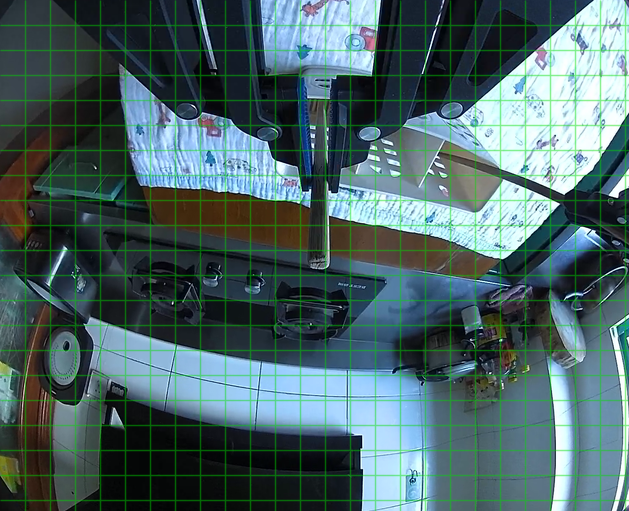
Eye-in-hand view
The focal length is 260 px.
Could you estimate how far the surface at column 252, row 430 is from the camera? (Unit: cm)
74.4 centimeters
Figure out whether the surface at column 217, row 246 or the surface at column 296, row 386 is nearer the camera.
the surface at column 217, row 246
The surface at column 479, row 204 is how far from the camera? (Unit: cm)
21.7 centimeters
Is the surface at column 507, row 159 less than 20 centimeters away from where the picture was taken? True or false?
false
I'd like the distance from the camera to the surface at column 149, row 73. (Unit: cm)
4.7 centimeters
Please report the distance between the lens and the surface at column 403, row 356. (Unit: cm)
99.3 centimeters
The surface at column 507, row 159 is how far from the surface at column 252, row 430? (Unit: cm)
100.8 centimeters
